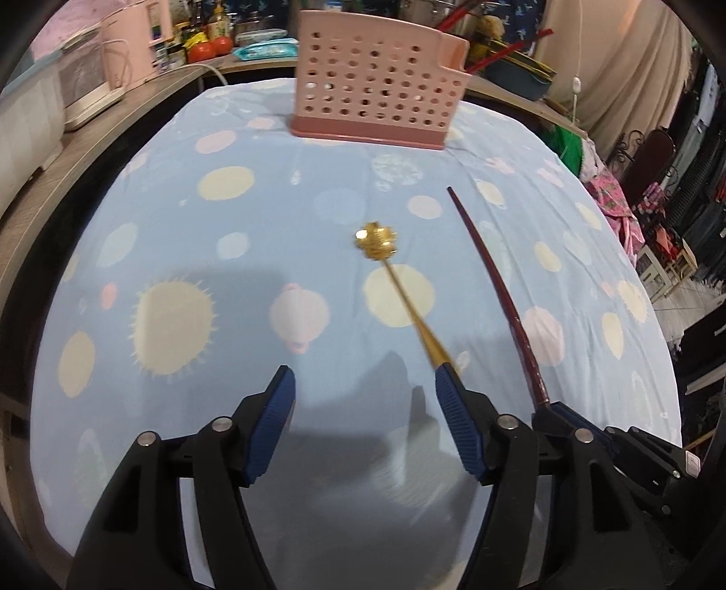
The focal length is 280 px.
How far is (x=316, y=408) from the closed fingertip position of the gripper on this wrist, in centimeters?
3.3

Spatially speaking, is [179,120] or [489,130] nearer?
[179,120]

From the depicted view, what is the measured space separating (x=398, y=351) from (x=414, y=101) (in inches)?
9.96

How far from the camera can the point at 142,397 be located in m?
0.114

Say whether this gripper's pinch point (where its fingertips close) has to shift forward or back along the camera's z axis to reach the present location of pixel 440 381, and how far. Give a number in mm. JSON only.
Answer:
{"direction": "back", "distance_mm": 20}

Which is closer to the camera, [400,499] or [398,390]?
[400,499]

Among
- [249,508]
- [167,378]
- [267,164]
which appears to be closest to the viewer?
[249,508]

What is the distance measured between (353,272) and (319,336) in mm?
48

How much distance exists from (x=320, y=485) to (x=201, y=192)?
0.235 m

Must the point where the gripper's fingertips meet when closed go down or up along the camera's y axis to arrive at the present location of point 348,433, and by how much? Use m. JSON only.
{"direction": "down", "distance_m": 0.035}

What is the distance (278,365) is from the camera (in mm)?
141

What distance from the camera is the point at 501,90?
563 mm

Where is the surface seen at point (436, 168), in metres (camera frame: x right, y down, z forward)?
(0.075, -0.129, 0.260)

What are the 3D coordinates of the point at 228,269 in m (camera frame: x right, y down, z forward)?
(-0.088, -0.016, 0.166)

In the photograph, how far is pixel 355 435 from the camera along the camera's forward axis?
0.418ft

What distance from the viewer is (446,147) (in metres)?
0.296

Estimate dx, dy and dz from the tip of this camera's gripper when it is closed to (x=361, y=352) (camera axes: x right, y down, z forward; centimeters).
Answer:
(-0.1, -0.3, 2.1)

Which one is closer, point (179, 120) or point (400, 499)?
point (400, 499)

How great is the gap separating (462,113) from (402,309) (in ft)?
1.407

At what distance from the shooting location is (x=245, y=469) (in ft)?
0.197

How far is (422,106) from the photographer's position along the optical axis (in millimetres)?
248

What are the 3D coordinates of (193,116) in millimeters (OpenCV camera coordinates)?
(-242, -253, 283)

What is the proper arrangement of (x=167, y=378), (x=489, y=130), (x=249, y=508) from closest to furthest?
1. (x=249, y=508)
2. (x=167, y=378)
3. (x=489, y=130)

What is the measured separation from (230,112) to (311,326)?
0.333m

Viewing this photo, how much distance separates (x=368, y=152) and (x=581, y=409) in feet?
0.976

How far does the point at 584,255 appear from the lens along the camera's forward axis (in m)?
0.235

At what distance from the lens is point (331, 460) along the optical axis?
0.389 ft
